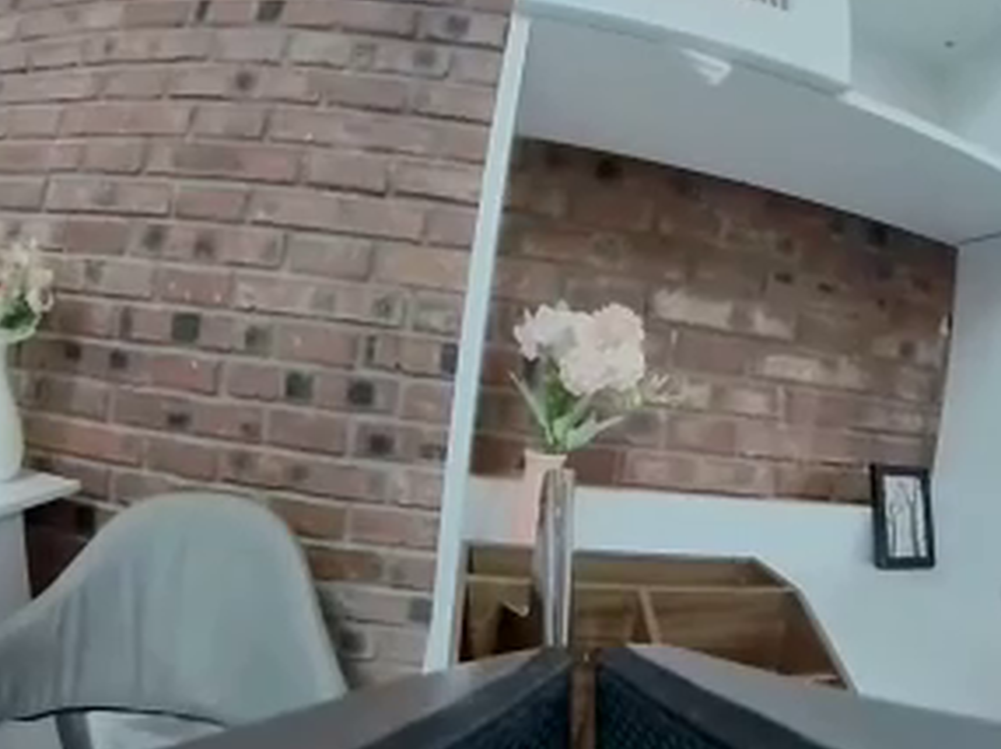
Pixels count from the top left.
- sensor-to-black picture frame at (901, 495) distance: 0.711 m
